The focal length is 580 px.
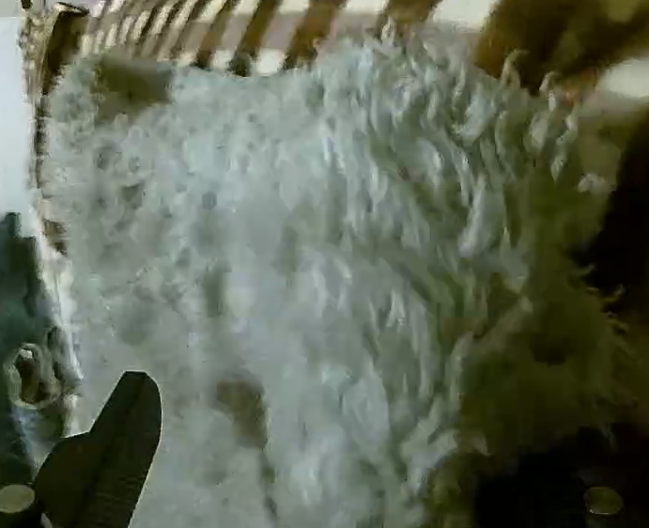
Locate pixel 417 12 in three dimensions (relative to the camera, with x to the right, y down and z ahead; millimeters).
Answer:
(29, -75, 159)

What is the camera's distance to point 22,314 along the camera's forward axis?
54.45 inches

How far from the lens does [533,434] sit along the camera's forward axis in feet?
0.279

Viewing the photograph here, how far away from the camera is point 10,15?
1674mm

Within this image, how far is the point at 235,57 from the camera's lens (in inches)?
8.79

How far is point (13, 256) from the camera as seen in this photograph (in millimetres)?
1530

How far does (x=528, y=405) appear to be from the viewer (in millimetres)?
83

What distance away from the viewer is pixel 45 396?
56.8cm

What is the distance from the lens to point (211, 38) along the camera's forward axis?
0.242 metres

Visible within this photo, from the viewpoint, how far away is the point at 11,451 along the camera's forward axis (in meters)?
1.531

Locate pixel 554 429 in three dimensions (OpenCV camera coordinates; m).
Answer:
(0.038, 0.028, 0.087)
